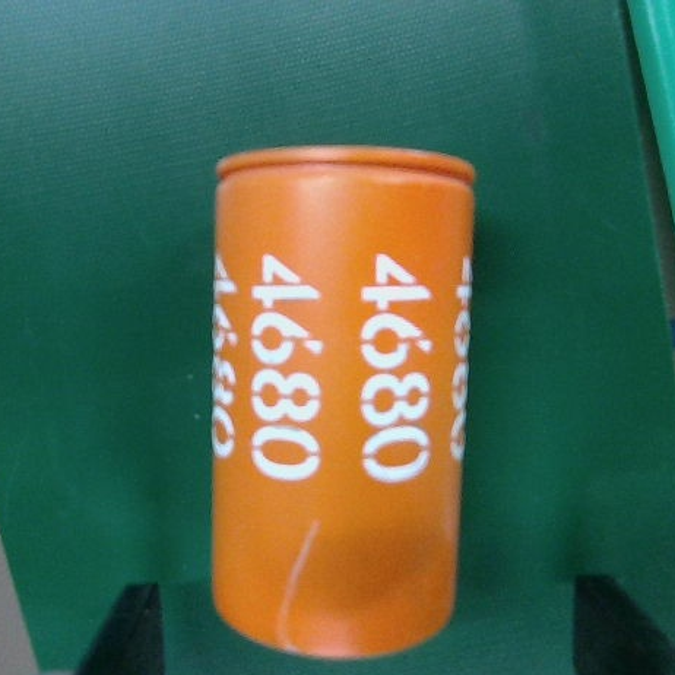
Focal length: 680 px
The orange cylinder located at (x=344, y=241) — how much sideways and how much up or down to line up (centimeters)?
left: 0.7, then up: 8.0
